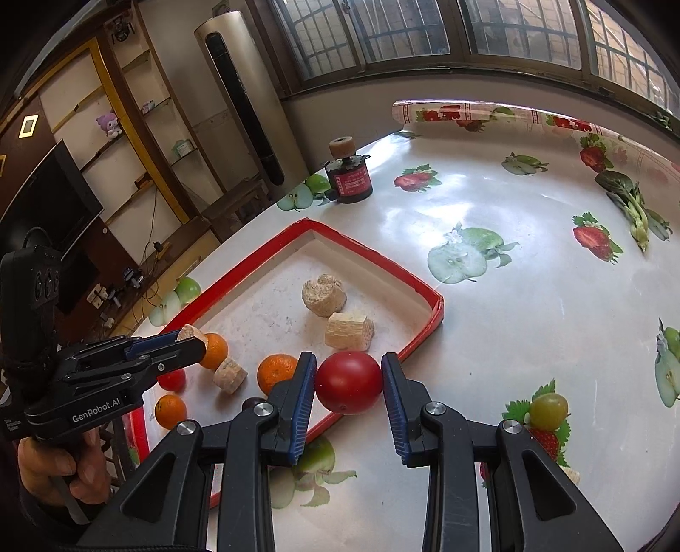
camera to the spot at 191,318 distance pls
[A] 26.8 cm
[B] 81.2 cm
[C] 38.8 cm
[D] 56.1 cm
[A] 26.8 cm
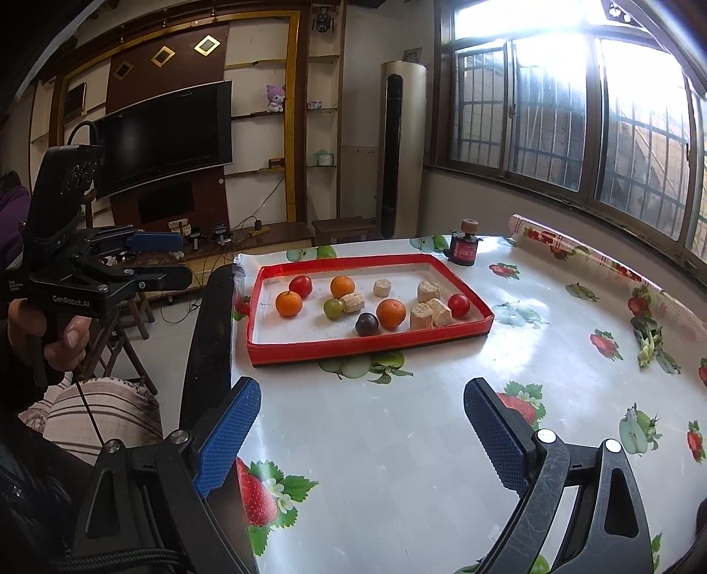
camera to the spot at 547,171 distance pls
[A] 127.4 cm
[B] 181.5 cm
[A] 127.4 cm
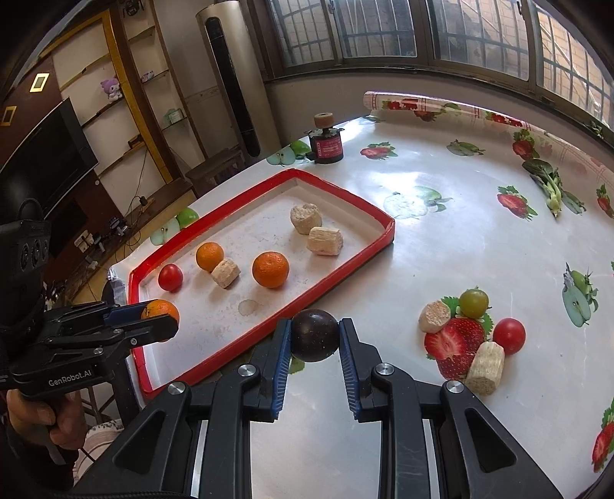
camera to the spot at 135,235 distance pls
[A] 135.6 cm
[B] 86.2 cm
[A] 135.6 cm
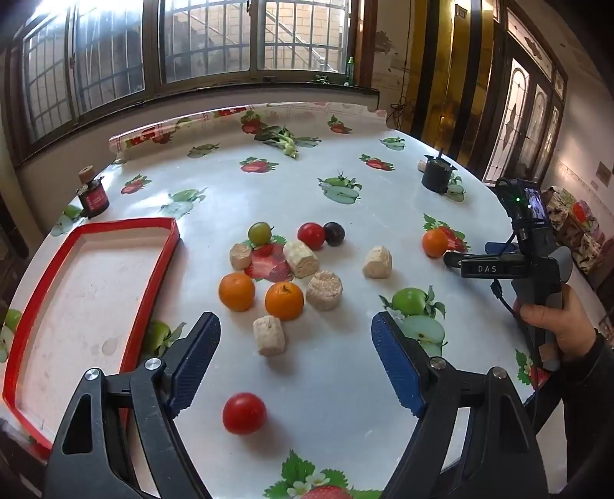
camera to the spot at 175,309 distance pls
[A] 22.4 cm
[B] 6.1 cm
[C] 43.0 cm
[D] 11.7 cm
[A] 22.4 cm
